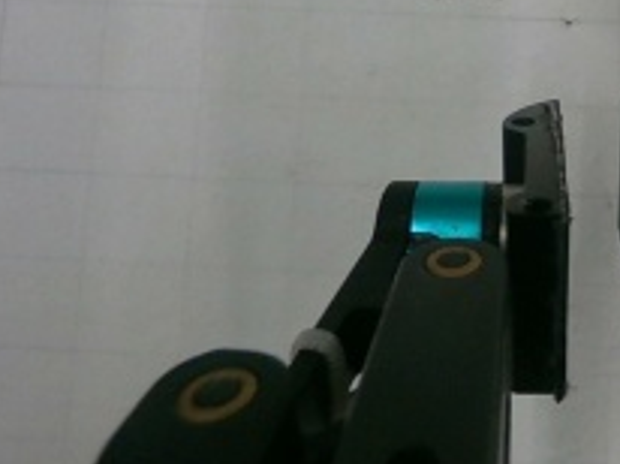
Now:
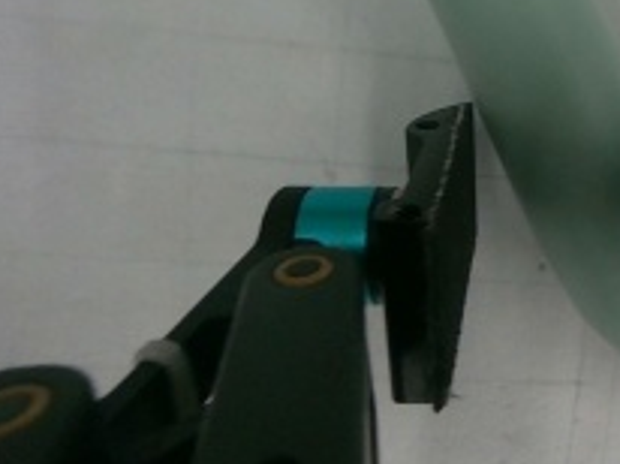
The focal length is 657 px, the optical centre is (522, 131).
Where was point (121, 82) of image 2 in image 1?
[460, 142]
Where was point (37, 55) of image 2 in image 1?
[404, 126]
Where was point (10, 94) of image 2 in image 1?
[385, 155]
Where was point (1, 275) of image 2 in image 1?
hidden
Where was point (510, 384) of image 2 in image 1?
out of view
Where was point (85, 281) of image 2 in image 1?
hidden
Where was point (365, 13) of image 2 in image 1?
out of view
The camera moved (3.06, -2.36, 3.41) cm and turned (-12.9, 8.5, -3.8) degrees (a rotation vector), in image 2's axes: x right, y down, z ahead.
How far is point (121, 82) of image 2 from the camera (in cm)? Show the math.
Match in image 1: (460, 142)
Lens distortion: small
With the camera's turn undone = (460, 142) rotated by (12.9, -8.5, 3.8) degrees = (361, -18)
Parallax in x = 361 − 121 = 240 px
Pixels from centre = 361 − 522 = -161 px
Depth = (focal length × move right − pixels from centre × move ahead) ÷ parallax = (657 × 3.06 − (-161) × 3.41) ÷ 240 = (2010.42 − (-549.01)) ÷ 240 = 2559.43 ÷ 240 = 10.7 cm
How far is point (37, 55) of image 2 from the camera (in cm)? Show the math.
Match in image 1: (404, 126)
Lens distortion: small
With the camera's turn undone = (404, 126) rotated by (12.9, -8.5, 3.8) degrees = (300, -40)
Parallax in x = 300 − 37 = 263 px
Pixels from centre = 300 − 522 = -222 px
Depth = (focal length × move right − pixels from centre × move ahead) ÷ parallax = (657 × 3.06 − (-222) × 3.41) ÷ 263 = (2010.42 − (-757.02)) ÷ 263 = 2767.44 ÷ 263 = 10.5 cm
